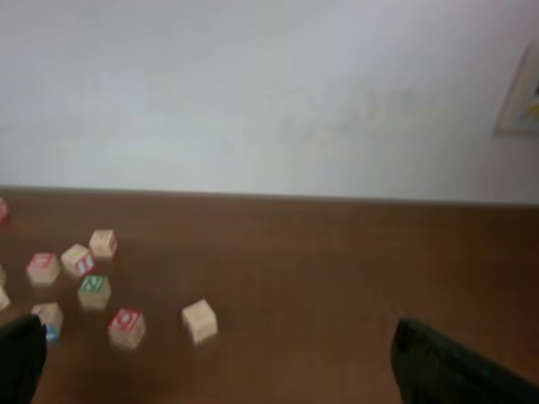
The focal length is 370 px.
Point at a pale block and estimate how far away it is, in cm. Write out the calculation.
Location: (199, 314)
Edge pixels: (192, 305), (209, 337)
Size in the image = sqrt((209 - 192)**2 + (337 - 305)**2) = 36 px
Actual size ~ 4.2 cm
Depth = focal length * actual size / size in the image = 370 * 4.2 / 36 = 43.2 cm
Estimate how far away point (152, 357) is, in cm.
41.6
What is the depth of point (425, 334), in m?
0.082
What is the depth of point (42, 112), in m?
0.650
